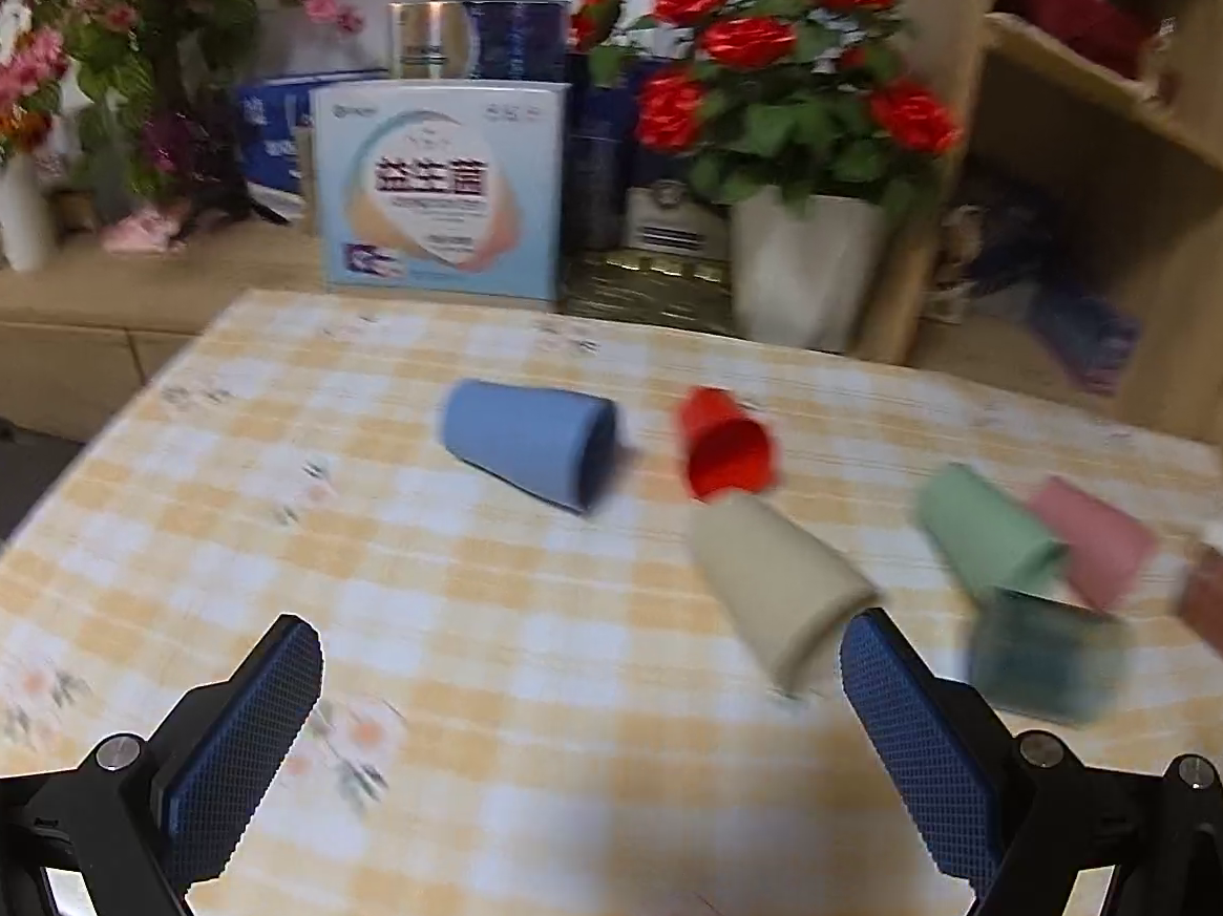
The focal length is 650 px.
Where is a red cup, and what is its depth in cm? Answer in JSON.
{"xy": [730, 450], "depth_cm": 43.5}
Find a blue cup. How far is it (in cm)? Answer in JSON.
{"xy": [549, 441], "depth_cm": 37.5}
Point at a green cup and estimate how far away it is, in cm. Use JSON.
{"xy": [987, 536], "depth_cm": 33.9}
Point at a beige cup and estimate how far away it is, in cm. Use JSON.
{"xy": [788, 588], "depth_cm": 29.9}
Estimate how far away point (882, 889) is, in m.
0.220
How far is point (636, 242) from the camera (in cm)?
84.1
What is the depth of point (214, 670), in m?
0.289
